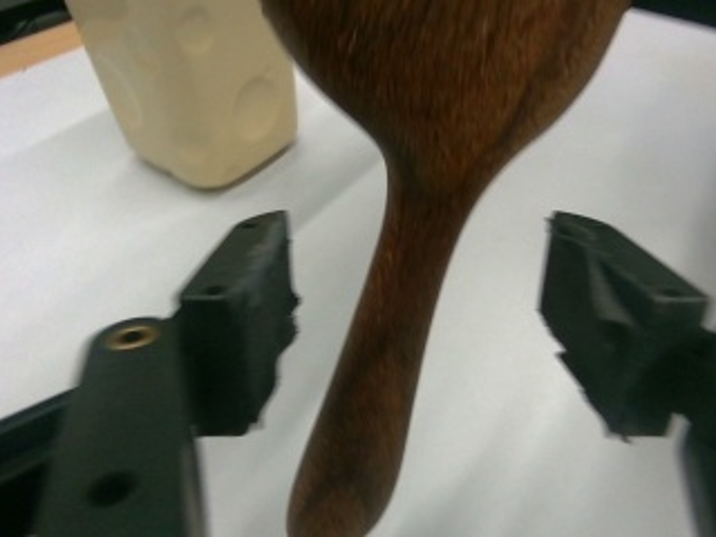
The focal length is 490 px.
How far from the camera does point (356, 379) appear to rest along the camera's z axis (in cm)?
9.2

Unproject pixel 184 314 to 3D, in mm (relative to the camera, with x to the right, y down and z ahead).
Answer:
(-28, 7, 80)

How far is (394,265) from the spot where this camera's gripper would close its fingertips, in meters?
0.026

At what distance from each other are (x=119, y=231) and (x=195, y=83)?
9.0 centimetres

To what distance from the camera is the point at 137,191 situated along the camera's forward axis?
28.1 cm

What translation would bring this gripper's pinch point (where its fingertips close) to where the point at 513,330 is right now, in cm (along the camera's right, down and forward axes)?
(5.5, 2.6, 10.8)

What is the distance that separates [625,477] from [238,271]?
0.170m

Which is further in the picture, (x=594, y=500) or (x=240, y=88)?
(x=240, y=88)

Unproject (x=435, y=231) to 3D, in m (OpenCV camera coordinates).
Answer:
(0.014, -0.007, 0.086)

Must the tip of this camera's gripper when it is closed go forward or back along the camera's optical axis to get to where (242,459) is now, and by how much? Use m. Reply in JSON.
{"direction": "forward", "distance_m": 0.072}

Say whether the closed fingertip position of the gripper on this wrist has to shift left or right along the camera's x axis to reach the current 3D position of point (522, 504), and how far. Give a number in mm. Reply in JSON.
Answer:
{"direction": "right", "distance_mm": 43}

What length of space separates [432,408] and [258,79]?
0.181 meters

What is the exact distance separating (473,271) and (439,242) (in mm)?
161

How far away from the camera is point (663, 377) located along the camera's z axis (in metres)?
0.076

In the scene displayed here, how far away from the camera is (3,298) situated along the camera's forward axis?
0.765 ft

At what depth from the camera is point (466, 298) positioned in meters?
0.230

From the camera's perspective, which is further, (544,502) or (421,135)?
(544,502)

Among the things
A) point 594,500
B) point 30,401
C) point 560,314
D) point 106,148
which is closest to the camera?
point 560,314

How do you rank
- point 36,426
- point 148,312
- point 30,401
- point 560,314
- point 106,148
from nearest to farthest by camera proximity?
point 36,426 < point 560,314 < point 30,401 < point 148,312 < point 106,148

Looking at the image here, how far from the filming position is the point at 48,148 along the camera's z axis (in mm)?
309

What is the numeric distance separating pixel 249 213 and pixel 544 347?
167 millimetres

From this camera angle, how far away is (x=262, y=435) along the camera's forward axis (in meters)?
0.189

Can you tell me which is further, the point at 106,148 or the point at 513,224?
the point at 106,148

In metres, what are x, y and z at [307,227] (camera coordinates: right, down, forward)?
(-0.026, -0.022, 0.262)

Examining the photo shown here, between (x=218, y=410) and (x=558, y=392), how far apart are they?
159mm

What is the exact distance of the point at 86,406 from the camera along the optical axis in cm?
6.4

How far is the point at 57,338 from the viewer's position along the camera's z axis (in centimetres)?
21.8
